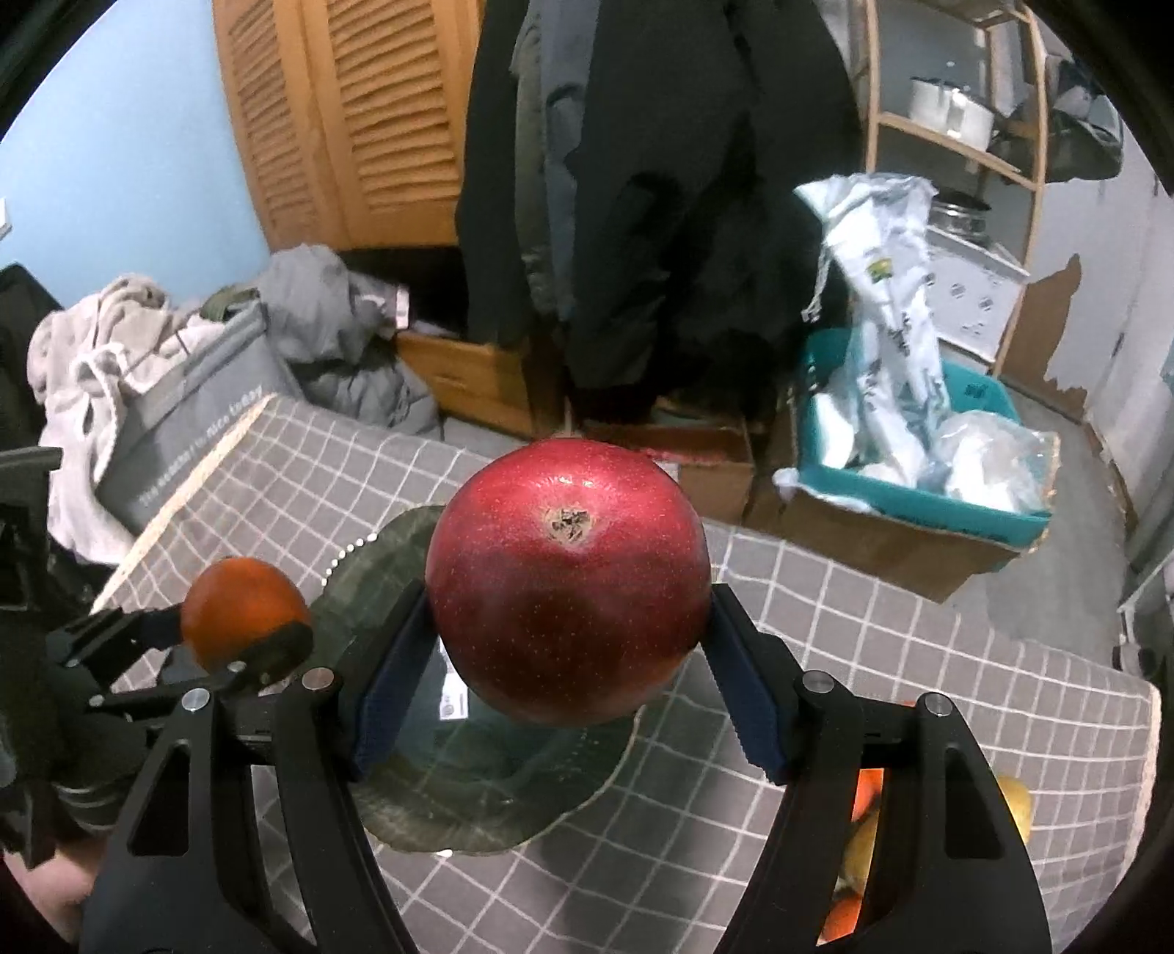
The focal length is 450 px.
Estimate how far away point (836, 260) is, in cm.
33.8
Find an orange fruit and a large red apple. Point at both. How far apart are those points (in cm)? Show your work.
Orange fruit: at (242, 597), depth ≈ 14.6 cm
Large red apple: at (569, 561), depth ≈ 8.3 cm
Gap across the image ≈ 13.8 cm
Depth gap = 14.6 − 8.3 = 6.3 cm
Straight-line distance = √(gap across the image² + depth gap²) = √(13.8² + 6.3²) = 15.2 cm
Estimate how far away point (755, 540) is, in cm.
30.7
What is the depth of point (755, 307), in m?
0.484
